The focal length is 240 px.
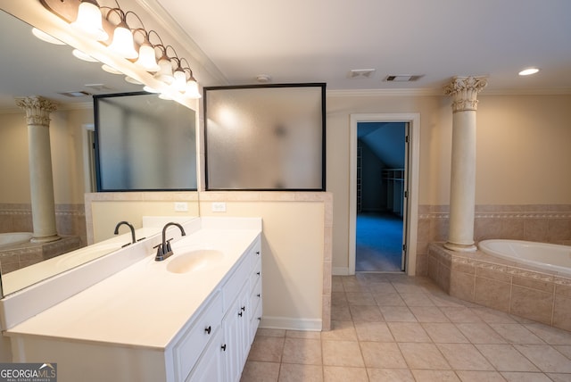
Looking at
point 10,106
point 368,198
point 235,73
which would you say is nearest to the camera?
point 10,106

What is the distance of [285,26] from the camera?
165 cm

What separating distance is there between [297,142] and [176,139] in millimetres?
968

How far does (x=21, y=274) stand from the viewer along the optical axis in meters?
0.85

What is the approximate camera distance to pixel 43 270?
90cm

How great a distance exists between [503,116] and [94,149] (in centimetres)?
416

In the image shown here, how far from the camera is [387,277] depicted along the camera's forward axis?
3107mm

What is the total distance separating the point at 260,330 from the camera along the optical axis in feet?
6.79

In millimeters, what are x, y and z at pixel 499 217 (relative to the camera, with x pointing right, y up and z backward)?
(2743, -338, -3074)

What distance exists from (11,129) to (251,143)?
1.42m

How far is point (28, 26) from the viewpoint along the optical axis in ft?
2.81

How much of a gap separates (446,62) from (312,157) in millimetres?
1563

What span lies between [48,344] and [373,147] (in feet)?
24.4

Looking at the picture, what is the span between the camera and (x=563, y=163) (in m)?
3.03

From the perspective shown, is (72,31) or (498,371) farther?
(498,371)

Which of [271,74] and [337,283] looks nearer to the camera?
[271,74]

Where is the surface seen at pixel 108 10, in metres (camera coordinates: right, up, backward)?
(-0.85, 0.86, -1.14)

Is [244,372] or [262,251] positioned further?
[262,251]

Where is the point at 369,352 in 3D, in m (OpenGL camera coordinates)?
(0.64, -1.22, -1.81)

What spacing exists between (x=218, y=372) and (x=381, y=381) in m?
1.11

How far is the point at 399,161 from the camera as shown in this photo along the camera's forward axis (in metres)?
6.50

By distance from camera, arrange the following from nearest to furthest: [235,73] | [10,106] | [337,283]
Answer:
1. [10,106]
2. [235,73]
3. [337,283]

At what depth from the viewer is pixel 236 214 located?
2.02 metres
